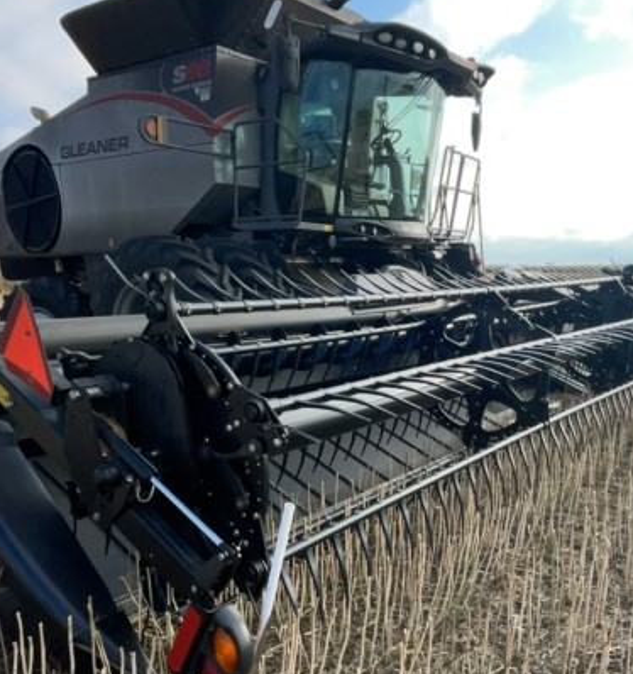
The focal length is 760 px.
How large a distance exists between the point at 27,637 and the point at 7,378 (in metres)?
0.67

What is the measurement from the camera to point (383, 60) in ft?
16.8

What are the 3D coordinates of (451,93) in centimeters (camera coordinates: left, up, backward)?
(-100, 179, -587)

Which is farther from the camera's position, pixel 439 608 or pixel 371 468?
pixel 371 468

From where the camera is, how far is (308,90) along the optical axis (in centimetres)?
501

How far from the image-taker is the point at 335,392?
255 centimetres

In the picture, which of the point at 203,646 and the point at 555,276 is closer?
the point at 203,646

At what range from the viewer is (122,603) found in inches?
85.8

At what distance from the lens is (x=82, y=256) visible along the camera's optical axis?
20.5ft

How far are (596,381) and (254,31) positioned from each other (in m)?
3.31

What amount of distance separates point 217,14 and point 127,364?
411 cm

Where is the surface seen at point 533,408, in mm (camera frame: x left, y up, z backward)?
(-1014, -340, -3533)

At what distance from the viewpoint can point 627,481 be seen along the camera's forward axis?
397cm

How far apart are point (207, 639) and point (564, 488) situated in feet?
8.50

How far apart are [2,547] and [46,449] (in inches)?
10.8

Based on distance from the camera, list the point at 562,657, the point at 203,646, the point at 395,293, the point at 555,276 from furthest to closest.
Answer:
1. the point at 555,276
2. the point at 395,293
3. the point at 562,657
4. the point at 203,646

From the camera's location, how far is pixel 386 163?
5412mm

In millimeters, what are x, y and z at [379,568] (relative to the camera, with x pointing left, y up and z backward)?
(-213, -774, -2483)

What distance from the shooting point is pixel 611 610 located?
2.55 m

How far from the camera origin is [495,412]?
447 cm

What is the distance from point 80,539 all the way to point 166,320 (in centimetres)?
82

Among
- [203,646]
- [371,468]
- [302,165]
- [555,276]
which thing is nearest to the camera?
[203,646]

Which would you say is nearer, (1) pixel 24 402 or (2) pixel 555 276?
(1) pixel 24 402
